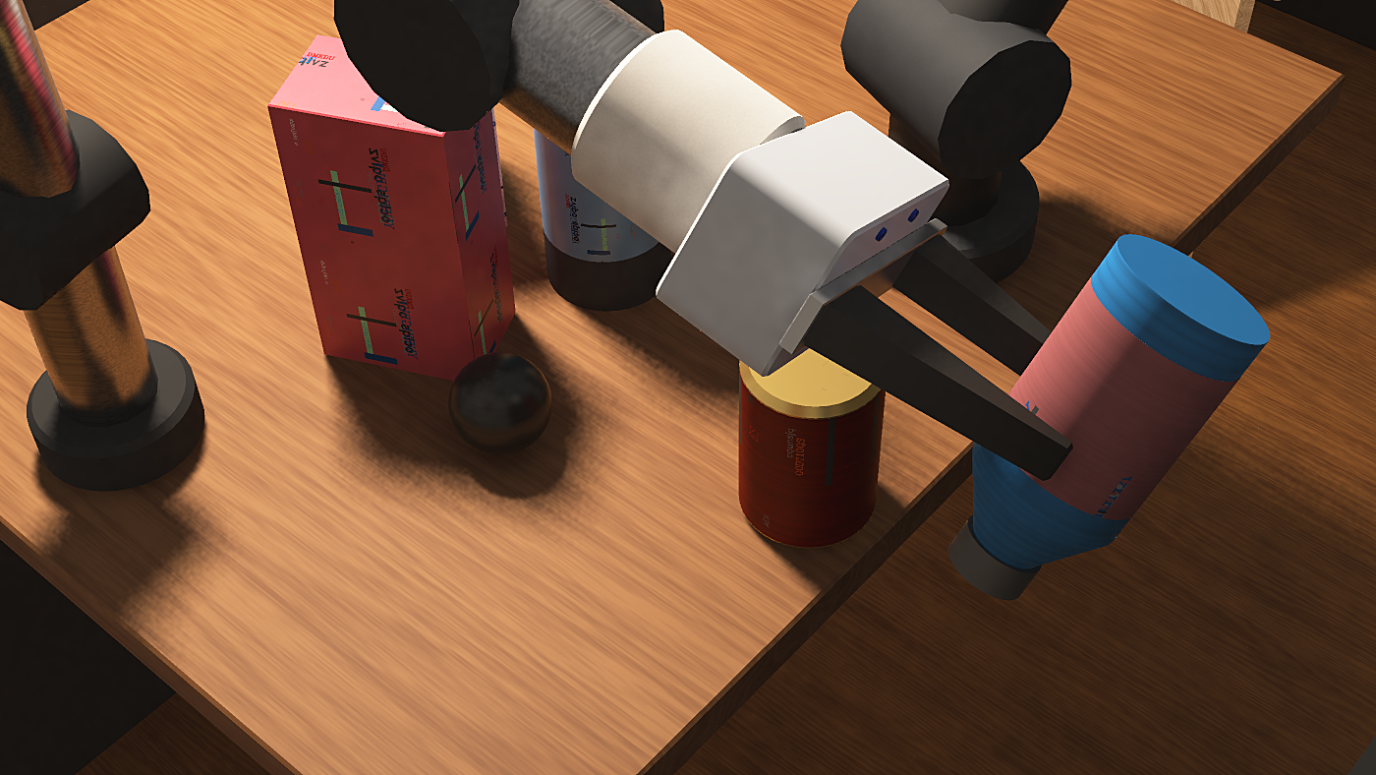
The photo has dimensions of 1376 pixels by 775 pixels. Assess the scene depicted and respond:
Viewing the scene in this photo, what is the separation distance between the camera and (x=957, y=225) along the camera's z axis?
110.2 centimetres

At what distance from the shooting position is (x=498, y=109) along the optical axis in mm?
1240

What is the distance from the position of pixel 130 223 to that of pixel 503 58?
36.3 centimetres

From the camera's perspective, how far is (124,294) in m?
0.965

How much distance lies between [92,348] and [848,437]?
39.3cm

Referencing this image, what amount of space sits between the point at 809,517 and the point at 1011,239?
0.243 m

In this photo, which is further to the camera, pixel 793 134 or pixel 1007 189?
pixel 1007 189

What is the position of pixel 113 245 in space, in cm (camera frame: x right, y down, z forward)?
(-29.1, -7.2, 94.3)

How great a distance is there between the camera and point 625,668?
36.73 inches

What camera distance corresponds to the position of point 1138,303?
57.6cm

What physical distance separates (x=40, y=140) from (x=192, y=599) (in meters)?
0.249

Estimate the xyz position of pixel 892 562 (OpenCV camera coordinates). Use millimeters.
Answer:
(210, 179, 1905)

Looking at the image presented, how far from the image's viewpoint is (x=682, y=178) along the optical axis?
0.625 meters

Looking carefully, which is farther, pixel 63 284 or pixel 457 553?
pixel 457 553

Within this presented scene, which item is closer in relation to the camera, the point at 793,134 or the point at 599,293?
the point at 793,134

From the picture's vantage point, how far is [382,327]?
41.45 inches

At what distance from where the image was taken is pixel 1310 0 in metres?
2.493
